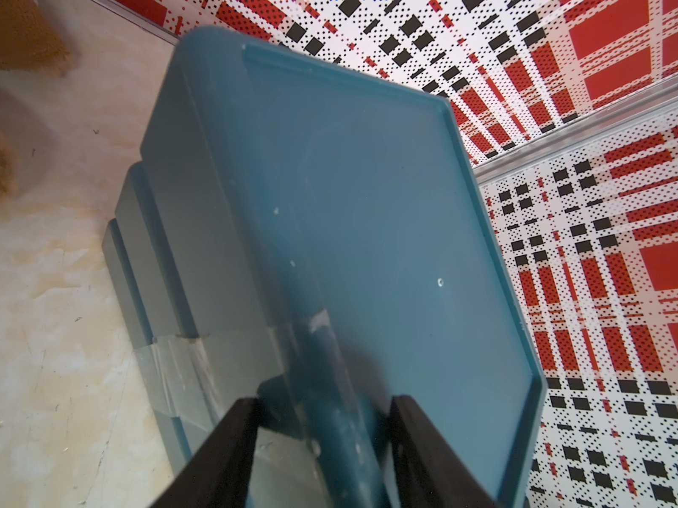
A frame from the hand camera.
What's the camera depth reading for the spot at pixel (x=344, y=271)?
(A) 9.8 cm
(B) 3.0 cm
(C) 5.4 cm
(D) 1.7 cm
A
What's the camera depth reading for the spot at pixel (x=435, y=60)?
(A) 5.9 cm
(B) 43.3 cm
(C) 22.3 cm
(D) 11.5 cm
B
What's the camera depth reading for the spot at pixel (x=441, y=87)?
(A) 48.1 cm
(B) 27.9 cm
(C) 16.1 cm
(D) 83.0 cm
A
What's the camera depth reading for the spot at pixel (x=89, y=434)?
(A) 7.2 cm
(B) 19.1 cm
(C) 11.7 cm
B
What's the camera depth reading for the spot at pixel (x=497, y=225)?
(A) 68.3 cm
(B) 113.1 cm
A
